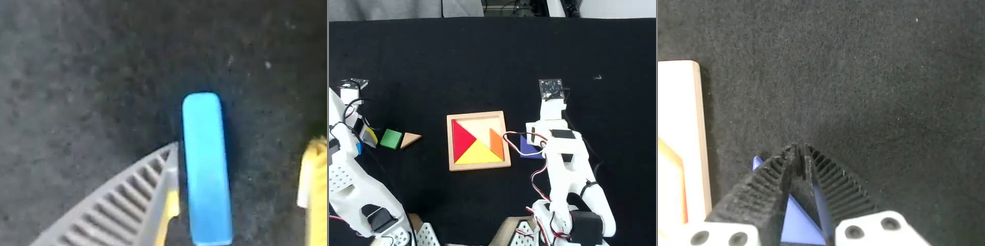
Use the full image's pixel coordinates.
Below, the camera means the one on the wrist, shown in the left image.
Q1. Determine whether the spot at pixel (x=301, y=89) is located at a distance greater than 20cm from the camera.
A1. no

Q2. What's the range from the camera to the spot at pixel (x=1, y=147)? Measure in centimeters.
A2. roughly 11.1cm

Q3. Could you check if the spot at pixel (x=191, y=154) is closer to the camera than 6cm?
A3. no

